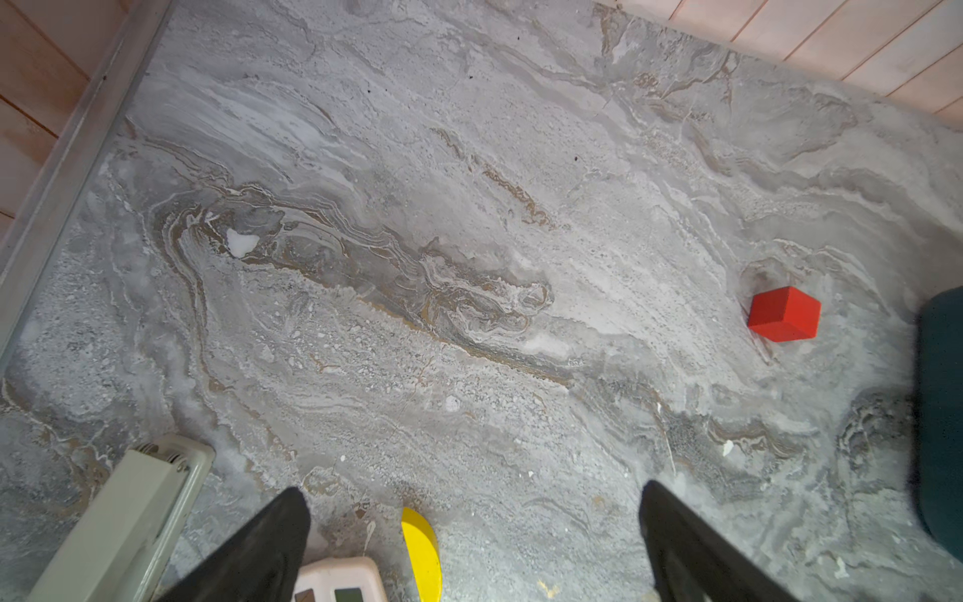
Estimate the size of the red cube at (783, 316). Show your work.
True span ≈ 4.2 cm
Opposite edges: (780, 341), (789, 286)
Span in the image = sqrt((789 - 780)^2 + (341 - 286)^2) = 56 px
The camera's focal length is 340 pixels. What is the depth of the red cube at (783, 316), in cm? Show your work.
Distance = focal length * true span / span in the image = 340 * 4.2 / 56 = 25.5 cm
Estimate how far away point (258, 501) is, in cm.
20.3
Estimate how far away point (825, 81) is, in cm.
35.5
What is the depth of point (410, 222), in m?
0.252
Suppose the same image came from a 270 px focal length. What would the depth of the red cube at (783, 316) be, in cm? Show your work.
Distance = focal length * true span / span in the image = 270 * 4.2 / 56 = 20.2 cm
